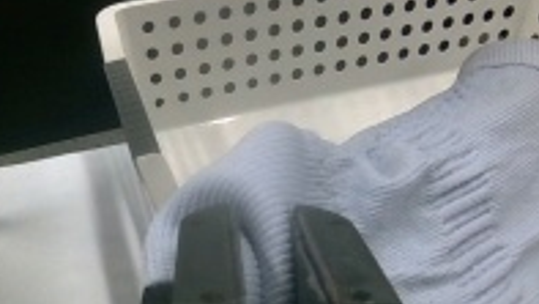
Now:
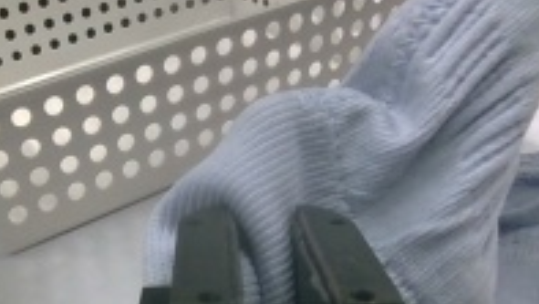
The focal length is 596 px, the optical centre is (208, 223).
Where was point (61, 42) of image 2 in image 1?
[305, 72]
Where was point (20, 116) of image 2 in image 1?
hidden
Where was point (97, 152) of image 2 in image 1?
hidden
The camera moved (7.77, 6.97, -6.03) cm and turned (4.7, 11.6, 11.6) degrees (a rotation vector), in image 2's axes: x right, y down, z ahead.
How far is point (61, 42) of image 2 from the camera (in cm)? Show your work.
Same point in image 1: (305, 72)
Lens distortion: small
Without the rotation = (305, 72) rotated by (-4.7, -11.6, -11.6) degrees = (157, 120)
Disparity in x = 157 - 61 = 96 px
Pixels from centre = 157 - 208 = -51 px
Depth = (focal length * move right - pixels from centre * move ahead) / disparity = (596 * 7.77 - (-51) * (-6.03)) / 96 = (4630.92 - 307.53) / 96 = 4323.39 / 96 = 45.0 cm
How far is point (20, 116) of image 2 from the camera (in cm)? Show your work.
Same point in image 1: hidden, so can't triangulate
Depth by eye ≈ 25.5 cm
